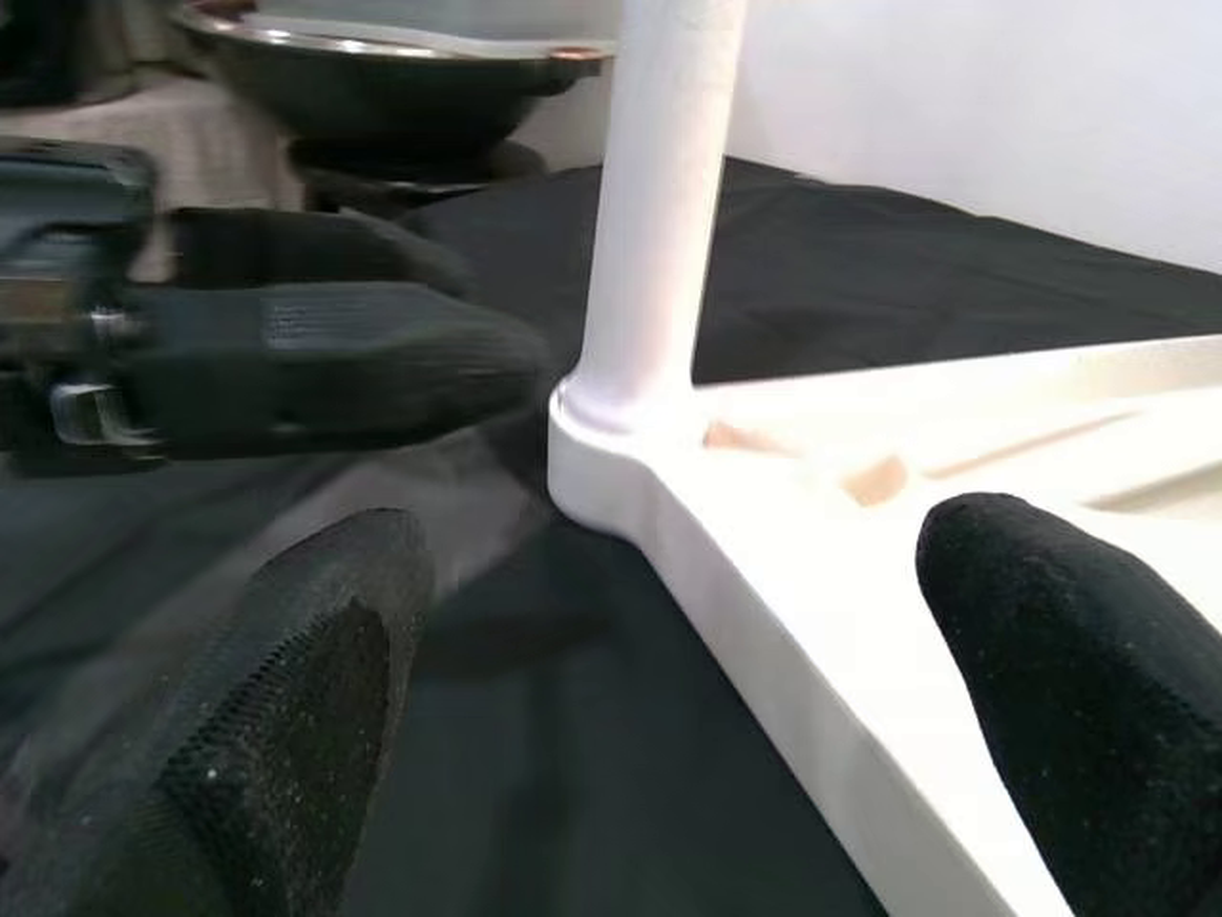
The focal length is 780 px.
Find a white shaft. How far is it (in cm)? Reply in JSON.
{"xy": [676, 65], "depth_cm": 18.4}
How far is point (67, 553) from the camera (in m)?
0.197
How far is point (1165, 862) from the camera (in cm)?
6.3
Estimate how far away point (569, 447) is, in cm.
23.8
